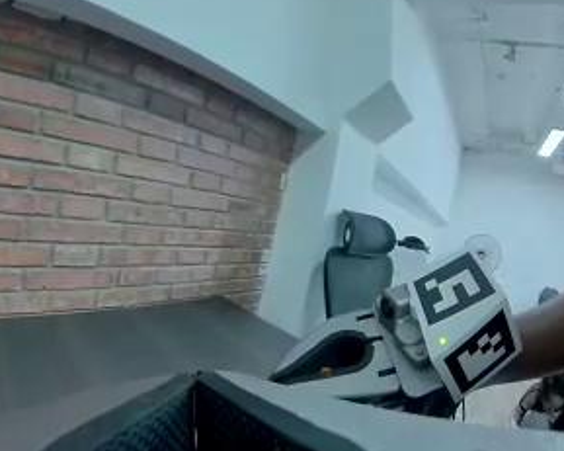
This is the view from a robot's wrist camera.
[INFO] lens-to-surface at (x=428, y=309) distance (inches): 8.5
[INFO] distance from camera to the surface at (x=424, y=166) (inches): 95.4
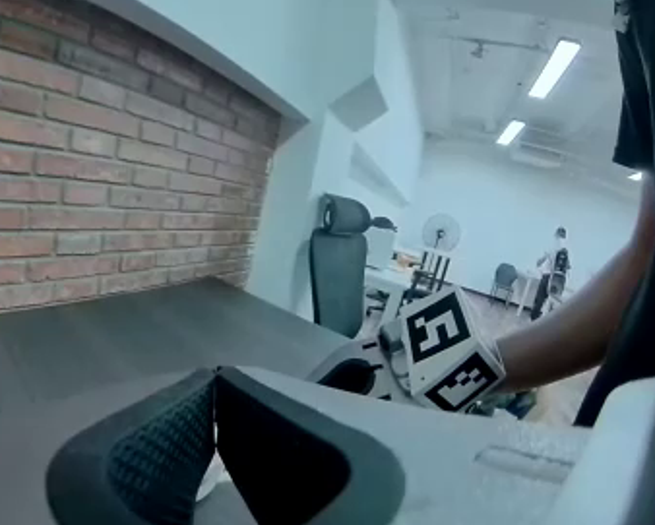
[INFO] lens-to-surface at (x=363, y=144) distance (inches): 66.4
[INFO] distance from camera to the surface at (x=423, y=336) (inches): 10.3
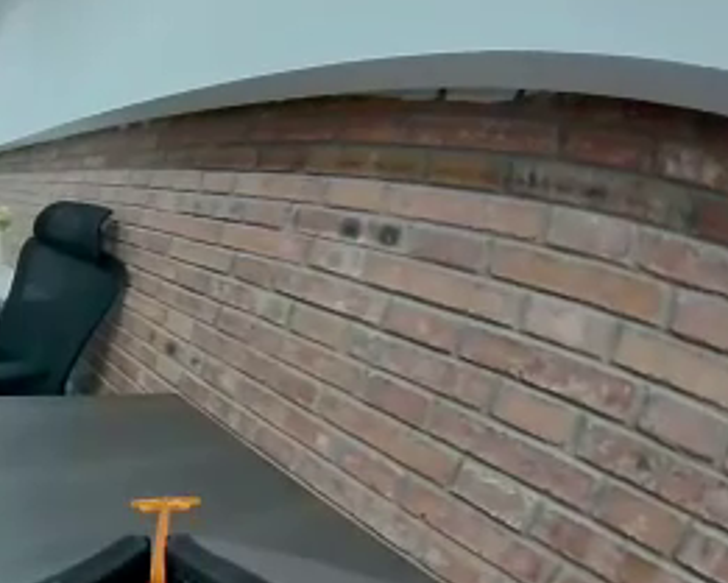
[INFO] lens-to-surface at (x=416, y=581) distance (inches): 21.0
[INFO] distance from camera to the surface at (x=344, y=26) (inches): 24.1
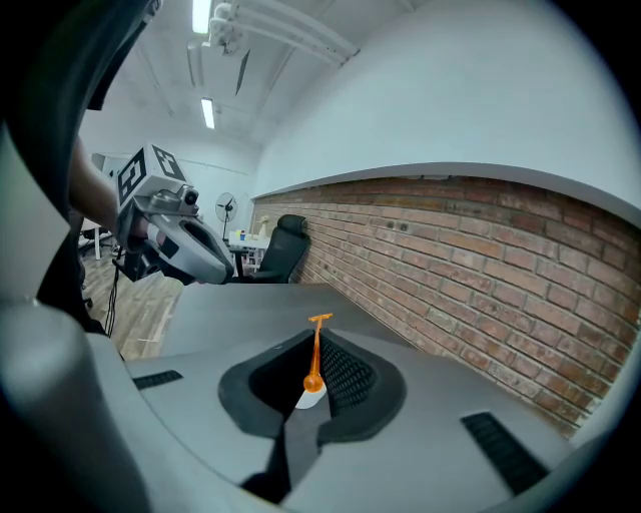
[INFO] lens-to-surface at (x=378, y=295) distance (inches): 26.5
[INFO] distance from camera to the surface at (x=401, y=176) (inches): 23.0
